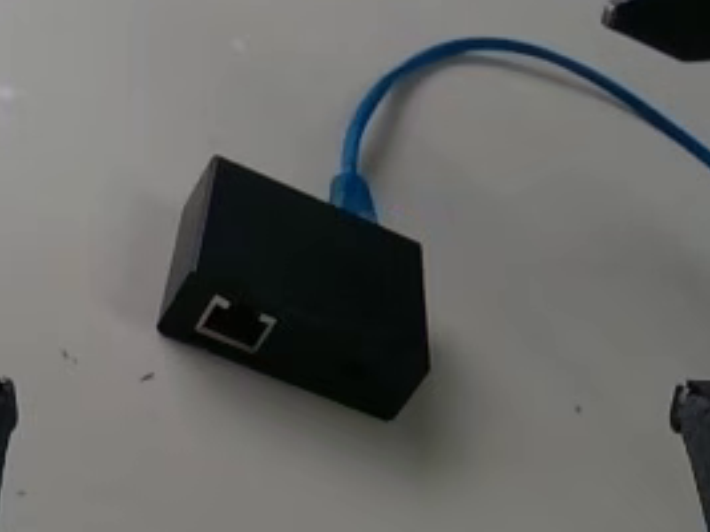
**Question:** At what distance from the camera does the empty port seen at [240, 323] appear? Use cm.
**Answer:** 21.2 cm

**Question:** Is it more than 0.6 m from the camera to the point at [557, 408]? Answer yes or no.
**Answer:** no

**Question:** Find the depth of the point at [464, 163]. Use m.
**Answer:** 0.324 m

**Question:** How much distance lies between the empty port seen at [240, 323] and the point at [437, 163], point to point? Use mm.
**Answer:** 122 mm

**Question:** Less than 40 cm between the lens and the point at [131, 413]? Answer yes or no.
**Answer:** yes

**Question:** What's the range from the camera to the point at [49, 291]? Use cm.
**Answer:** 20.4 cm

